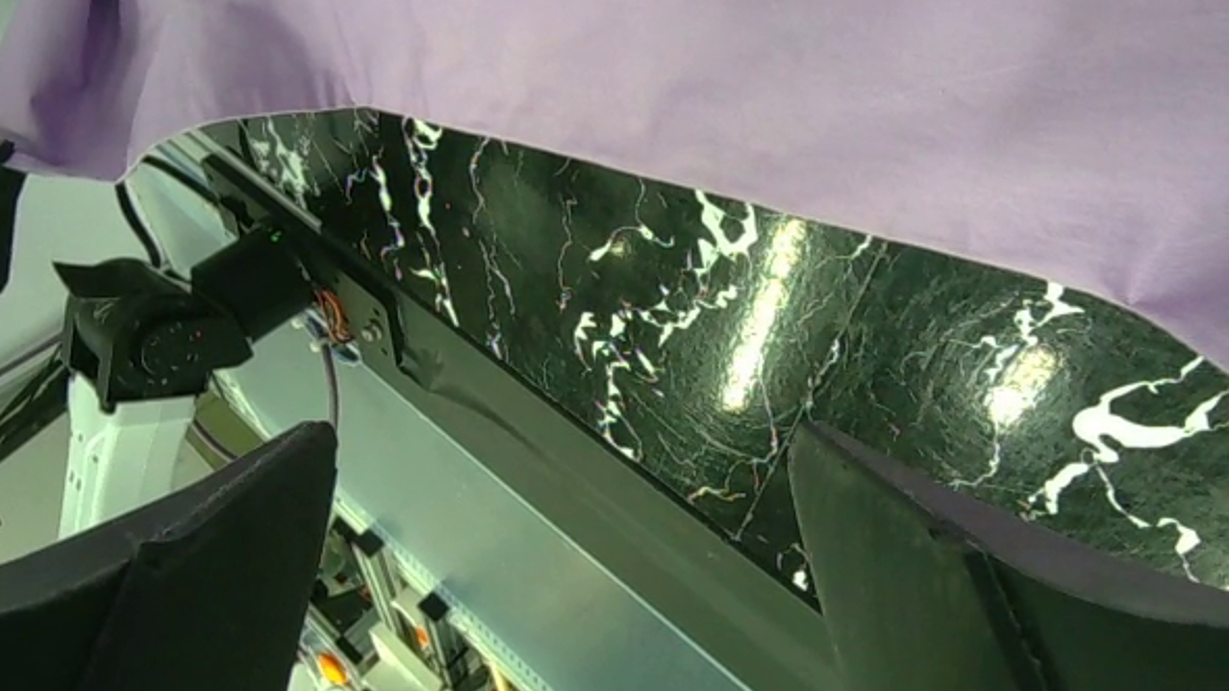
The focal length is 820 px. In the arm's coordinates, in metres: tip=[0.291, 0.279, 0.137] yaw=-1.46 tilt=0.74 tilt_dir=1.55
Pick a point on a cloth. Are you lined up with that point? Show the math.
Cloth: pixel (925, 32)
Going straight down, the gripper lands at: (881, 153)
Gap right in the picture ≈ 0.002 m
Gap up in the picture ≈ 0.034 m
Picture right, in the arm's axes = (cos(yaw), sin(yaw)) = (cos(-1.46), sin(-1.46)) = (0.111, -0.994)
Picture up, in the arm's axes = (-sin(yaw), cos(yaw)) = (0.994, 0.111)
Move = gap right × picture right + gap up × picture up = 0.002 × (0.111, -0.994) + 0.034 × (0.994, 0.111) = (0.034, 0.002) m
Target = tip + move = (0.291, 0.279) + (0.034, 0.002) = (0.325, 0.281) m
Length of the move = √(0.034² + 0.002²) = 0.034 m
Lined up (within 0.02 m)? 0.034 ≥ 0.02, so no
